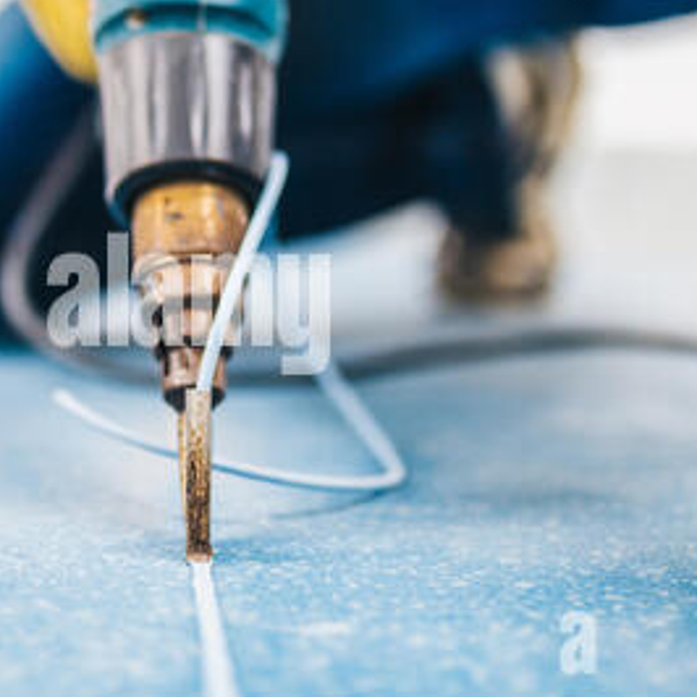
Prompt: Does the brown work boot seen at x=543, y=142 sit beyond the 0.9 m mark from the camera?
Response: Yes

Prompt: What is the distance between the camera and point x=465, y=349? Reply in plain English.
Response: That's 1.007 m.

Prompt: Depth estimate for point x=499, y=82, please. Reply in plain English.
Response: It's roughly 1.166 m from the lens.

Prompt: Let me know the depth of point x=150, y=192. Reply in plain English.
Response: That's 0.708 m.

